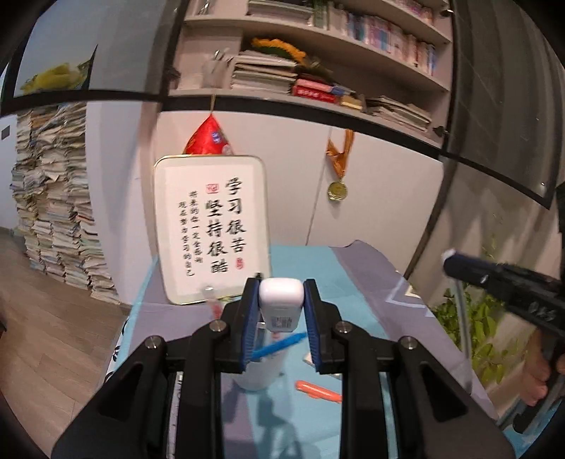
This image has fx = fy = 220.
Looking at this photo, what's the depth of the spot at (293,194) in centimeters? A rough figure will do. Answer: 67 cm
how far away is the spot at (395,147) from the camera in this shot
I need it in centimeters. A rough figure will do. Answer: 63 cm
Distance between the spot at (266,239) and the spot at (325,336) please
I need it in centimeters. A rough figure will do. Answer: 31 cm
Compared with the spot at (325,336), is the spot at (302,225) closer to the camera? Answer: no
